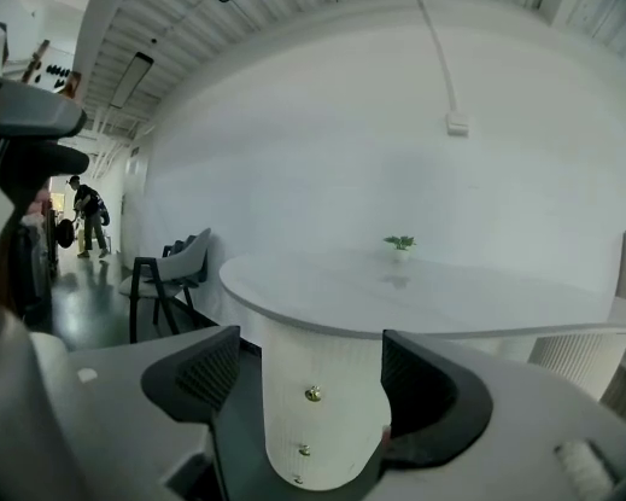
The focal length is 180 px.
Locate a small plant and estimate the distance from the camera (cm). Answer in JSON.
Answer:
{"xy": [398, 245], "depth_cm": 59.7}

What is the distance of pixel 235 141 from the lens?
100.1cm

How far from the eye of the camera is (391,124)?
2.136ft

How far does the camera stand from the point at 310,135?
803 mm

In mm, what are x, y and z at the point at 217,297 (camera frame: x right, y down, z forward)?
(-642, 323, 1128)

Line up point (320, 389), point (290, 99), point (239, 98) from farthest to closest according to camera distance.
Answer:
point (239, 98)
point (290, 99)
point (320, 389)

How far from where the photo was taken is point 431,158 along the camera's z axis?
0.606m

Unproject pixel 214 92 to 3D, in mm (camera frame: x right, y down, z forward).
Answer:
(-843, -1333, 1106)

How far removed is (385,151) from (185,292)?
59.78 inches

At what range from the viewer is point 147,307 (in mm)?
1259

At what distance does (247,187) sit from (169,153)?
4.192 feet

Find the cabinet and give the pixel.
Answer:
[319,412]

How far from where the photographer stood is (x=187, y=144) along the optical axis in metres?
1.239

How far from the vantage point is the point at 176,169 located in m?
1.306

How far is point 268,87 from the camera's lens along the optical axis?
2.911ft

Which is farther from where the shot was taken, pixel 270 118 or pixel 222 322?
pixel 222 322

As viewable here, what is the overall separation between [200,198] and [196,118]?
809 millimetres

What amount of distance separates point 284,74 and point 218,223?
1051 mm

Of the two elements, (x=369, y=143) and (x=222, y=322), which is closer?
(x=369, y=143)
